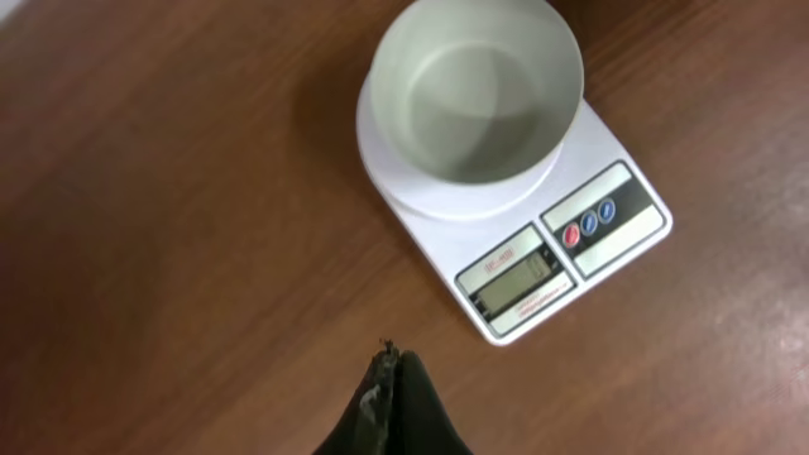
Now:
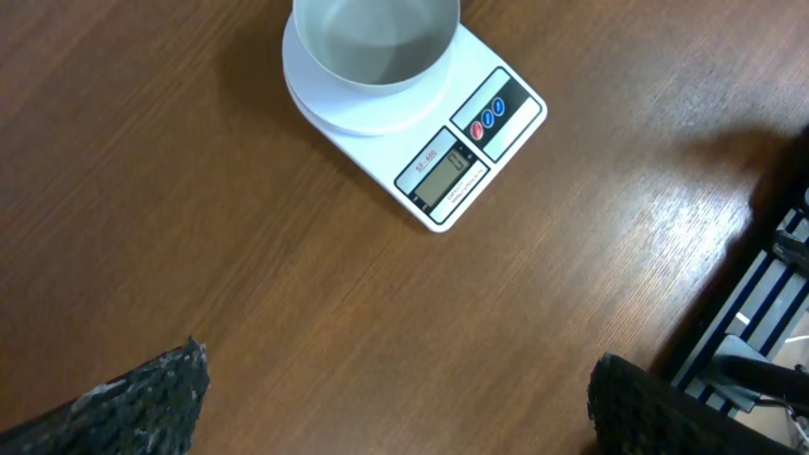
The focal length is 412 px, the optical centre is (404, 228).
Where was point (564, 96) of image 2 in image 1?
[701, 208]
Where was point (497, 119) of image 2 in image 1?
[601, 226]
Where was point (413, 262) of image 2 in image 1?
[460, 367]
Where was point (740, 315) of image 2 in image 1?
out of view
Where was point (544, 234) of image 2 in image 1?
[629, 376]
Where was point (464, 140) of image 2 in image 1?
[552, 245]
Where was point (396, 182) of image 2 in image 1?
[458, 277]
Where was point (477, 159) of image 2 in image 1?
[563, 270]
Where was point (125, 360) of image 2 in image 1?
[154, 385]
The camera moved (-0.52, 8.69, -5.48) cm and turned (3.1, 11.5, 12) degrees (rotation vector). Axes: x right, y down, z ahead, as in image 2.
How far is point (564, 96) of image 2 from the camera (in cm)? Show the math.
In image 1: (701, 208)
Lens distortion: small
With the camera's turn undone = (701, 208) rotated by (-3.1, -11.5, -12) degrees = (583, 185)
Shift in y = 185 - 96 = 89 px
Pixels from centre = 185 - 228 = -43 px
Depth = (focal length * move down - pixels from centre * move ahead) / shift = (412 * 8.69 - (-43) * (-5.48)) / 89 = (3580.28 - 235.64) / 89 = 3344.64 / 89 = 37.6 cm
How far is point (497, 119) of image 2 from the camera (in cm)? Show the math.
In image 1: (601, 226)
Lens distortion: small
With the camera's turn undone = (601, 226) rotated by (-3.1, -11.5, -12) degrees = (505, 218)
Shift in y = 218 - 119 = 99 px
Pixels from centre = 218 - 228 = -10 px
Depth = (focal length * move down - pixels from centre * move ahead) / shift = (412 * 8.69 - (-10) * (-5.48)) / 99 = (3580.28 - 54.8) / 99 = 3525.48 / 99 = 35.6 cm
